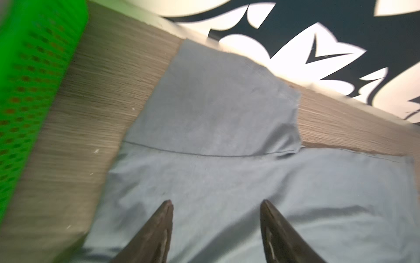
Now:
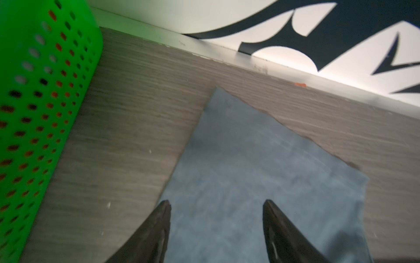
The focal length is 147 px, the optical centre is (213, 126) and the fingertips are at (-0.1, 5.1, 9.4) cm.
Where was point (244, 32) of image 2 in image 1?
[212, 20]
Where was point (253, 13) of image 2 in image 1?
[218, 4]
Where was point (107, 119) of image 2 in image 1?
[93, 80]
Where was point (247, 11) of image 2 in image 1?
[213, 2]
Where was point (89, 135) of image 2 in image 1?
[76, 92]
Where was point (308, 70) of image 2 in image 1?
[263, 57]
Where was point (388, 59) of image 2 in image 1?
[313, 51]
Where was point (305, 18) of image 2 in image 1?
[256, 13]
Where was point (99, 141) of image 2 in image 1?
[86, 97]
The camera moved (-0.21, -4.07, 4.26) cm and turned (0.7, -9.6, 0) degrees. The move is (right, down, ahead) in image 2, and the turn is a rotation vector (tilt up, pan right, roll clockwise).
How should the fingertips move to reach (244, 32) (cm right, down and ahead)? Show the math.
In image 1: (212, 20)
Lens distortion: small, but non-square pixels can throw off triangulation
Depth by eye ~ 18.3 cm
Right of the camera ~ 3.7 cm
Down from the camera ~ -11.0 cm
Offset = (right, down, depth) - fingertips = (3.7, -11.0, 18.3) - (-0.1, 5.1, 9.4) = (3.8, -16.1, 8.9) cm
Between the fingers? no
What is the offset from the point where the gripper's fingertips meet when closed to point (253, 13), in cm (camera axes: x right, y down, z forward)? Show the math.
In image 1: (218, 4)
Lens distortion: small
Corrected for the turn = (218, 4) rotated by (-0.7, 9.6, 0) degrees = (243, 5)
Shift in x = 243 - 253 = -10 px
Pixels from centre = 243 - 213 = 30 px
Depth = (focal length * move right - pixels from centre * move ahead) / shift = (147 * (-0.21) - 30 * 4.26) / (-10) = (-30.87 - 127.8) / (-10) = -158.67 / (-10) = 15.9 cm
Right of the camera ~ 4.2 cm
Down from the camera ~ -11.4 cm
Offset = (right, down, depth) - fingertips = (4.2, -11.4, 15.9) - (-0.1, 5.1, 9.4) = (4.3, -16.5, 6.5) cm
Between the fingers? no
